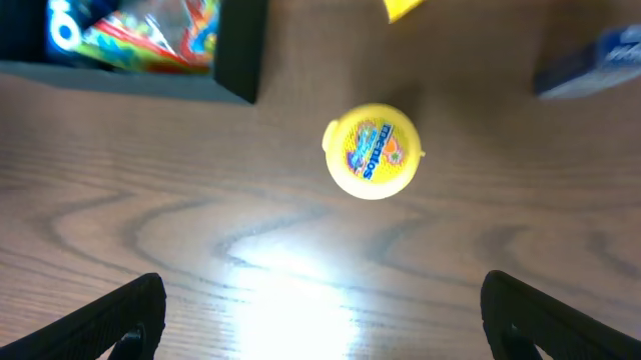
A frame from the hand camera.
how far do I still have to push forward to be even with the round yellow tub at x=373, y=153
0.103 m ahead.

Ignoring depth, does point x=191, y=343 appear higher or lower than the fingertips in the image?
Point x=191, y=343 is lower in the image.

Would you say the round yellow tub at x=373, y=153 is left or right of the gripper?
Right!

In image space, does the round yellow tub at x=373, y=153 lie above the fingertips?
Yes.

